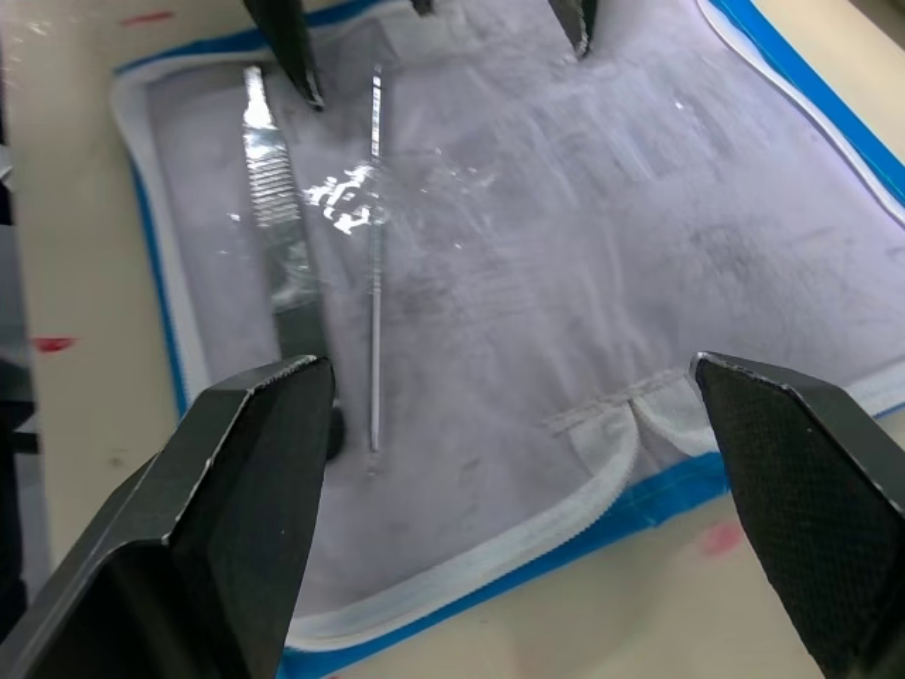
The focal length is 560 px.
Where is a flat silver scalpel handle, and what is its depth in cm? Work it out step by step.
Pixel: (276, 212)
Endpoints: (253, 218), (301, 208)
Apparent span = sqrt((301 - 253)^2 + (218 - 208)^2) = 49 px
True span ≈ 1.2 cm
Depth = focal length * true span / apparent span = 560 * 1.2 / 49 = 13.7 cm
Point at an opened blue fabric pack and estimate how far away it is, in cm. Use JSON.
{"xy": [539, 285], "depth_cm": 13.0}
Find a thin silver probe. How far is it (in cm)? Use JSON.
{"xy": [376, 269], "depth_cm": 13.2}
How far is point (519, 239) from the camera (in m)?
0.135
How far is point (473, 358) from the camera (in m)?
0.123
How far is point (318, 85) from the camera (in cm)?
15.1
